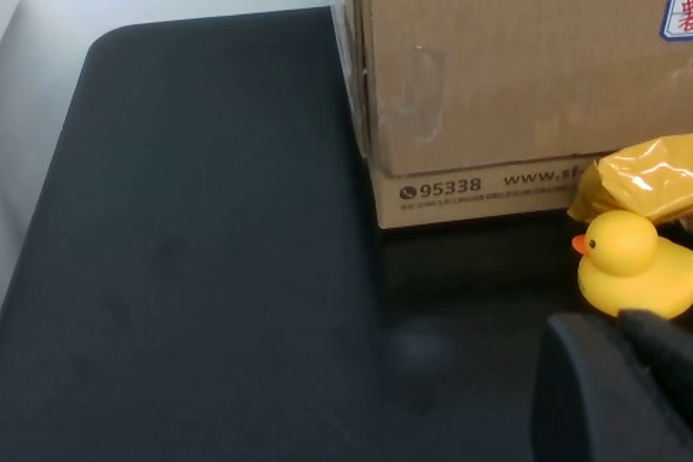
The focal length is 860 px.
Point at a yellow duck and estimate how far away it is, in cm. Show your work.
Position in the image: (632, 267)
Edges: (604, 312), (658, 236)
Size in the image = √((658 - 604)² + (312 - 236)²) = 93 px
Real size ≈ 4.0 cm
Distance = focal length · real size / size in the image = 860 · 4.0 / 93 = 37.0 cm
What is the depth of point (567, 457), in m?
0.099
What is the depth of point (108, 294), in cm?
42.8
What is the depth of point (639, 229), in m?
0.377
